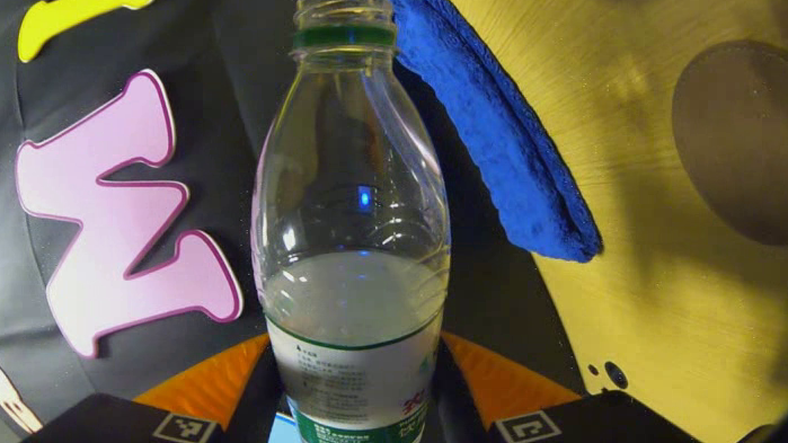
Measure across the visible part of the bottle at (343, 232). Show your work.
Physical size ≈ 5.5 cm
Endpoints: (253, 232), (450, 232)
Apparent size = 450 - 253 = 197 px
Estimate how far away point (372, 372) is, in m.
0.09
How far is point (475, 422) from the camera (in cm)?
7.1
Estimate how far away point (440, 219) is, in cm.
9.8
